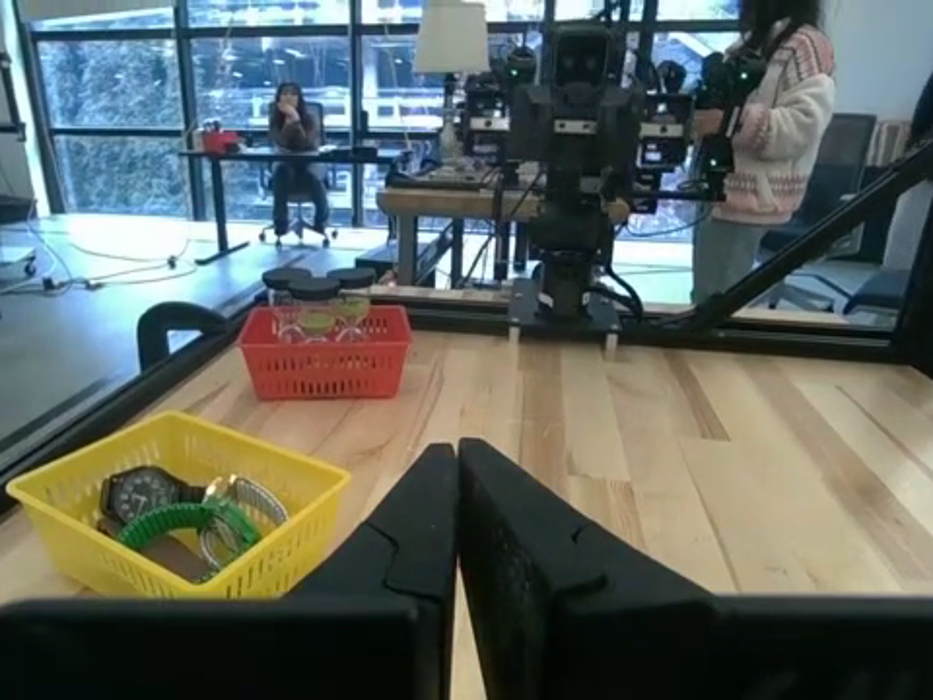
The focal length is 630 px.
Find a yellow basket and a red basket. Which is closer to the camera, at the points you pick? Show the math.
Yellow basket: pixel (173, 510), depth ≈ 34.3 cm
Red basket: pixel (327, 354), depth ≈ 54.6 cm
Depths: 34.3 < 54.6
Closer: yellow basket
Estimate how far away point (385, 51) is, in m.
4.099
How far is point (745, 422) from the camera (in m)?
0.532
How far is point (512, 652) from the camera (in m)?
0.072
